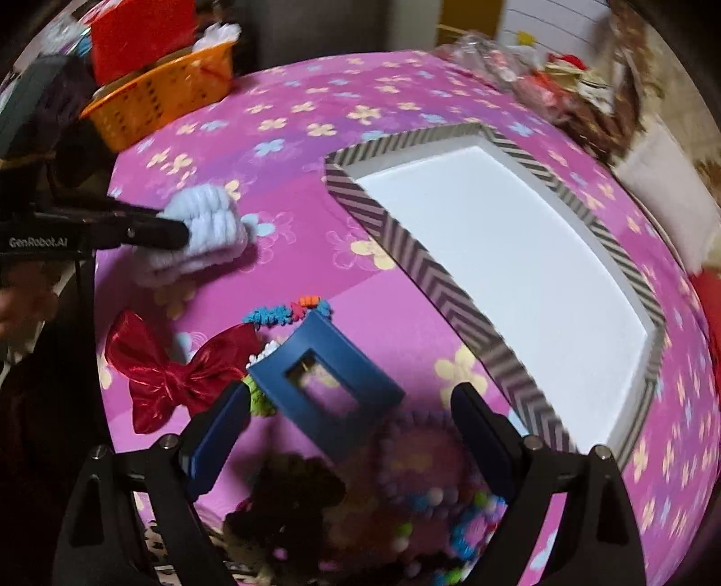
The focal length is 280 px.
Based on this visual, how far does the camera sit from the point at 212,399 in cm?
13.9

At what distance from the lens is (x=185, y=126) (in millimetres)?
321

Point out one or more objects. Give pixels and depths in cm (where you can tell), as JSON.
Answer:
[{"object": "striped tray", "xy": [428, 266], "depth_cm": 15.9}, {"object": "red bow", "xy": [176, 374], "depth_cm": 13.5}, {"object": "brown scrunchie", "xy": [288, 501], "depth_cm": 10.6}, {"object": "orange basket", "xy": [157, 102]}]

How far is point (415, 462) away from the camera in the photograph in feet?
0.448

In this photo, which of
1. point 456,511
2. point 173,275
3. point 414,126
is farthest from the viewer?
point 414,126

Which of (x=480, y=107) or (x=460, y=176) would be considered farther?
(x=480, y=107)

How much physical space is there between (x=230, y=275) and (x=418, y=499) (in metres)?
0.191

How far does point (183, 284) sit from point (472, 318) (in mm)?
204

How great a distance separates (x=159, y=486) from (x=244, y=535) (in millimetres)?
71

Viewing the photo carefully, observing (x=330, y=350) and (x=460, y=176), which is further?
(x=460, y=176)

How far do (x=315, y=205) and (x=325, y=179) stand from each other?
3.6 centimetres

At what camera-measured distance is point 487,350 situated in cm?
14.6

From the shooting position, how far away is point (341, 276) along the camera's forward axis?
7.52 inches

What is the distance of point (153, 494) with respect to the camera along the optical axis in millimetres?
45

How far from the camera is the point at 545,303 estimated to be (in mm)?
184

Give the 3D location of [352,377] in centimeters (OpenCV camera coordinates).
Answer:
(0.2, 3.3, 13.1)

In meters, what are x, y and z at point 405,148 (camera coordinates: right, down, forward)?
(0.057, -0.159, 0.237)

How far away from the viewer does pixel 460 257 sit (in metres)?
0.200
